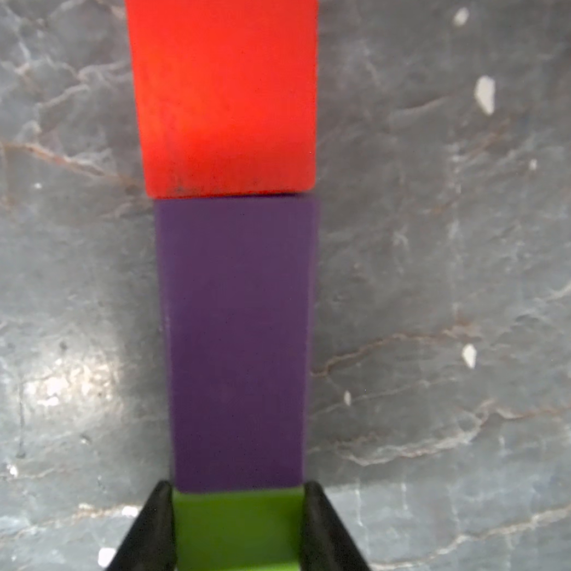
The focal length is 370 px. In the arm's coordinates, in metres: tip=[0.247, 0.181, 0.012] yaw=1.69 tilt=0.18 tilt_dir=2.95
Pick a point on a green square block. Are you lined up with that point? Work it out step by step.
Green square block: at (235, 529)
Where the gripper would land: (248, 497)
Offset right in the picture ≈ -0.004 m
Offset up in the picture ≈ 0.002 m
Picture right, in the arm's axes = (cos(yaw), sin(yaw)) = (cos(1.69), sin(1.69)) = (-0.119, 0.993)
Picture up, in the arm's axes = (-sin(yaw), cos(yaw)) = (-0.993, -0.119)
Move = offset right · picture right + offset up · picture up = -0.004 · (-0.119, 0.993) + 0.002 · (-0.993, -0.119) = (-0.002, -0.004) m
Goal = tip + move = (0.247, 0.181) + (-0.002, -0.004) = (0.245, 0.177) m
Length of the move = √((-0.002)² + (-0.004)²) = 0.004 m
Lined up (within 0.02 m)? 0.004 < 0.02, so yes
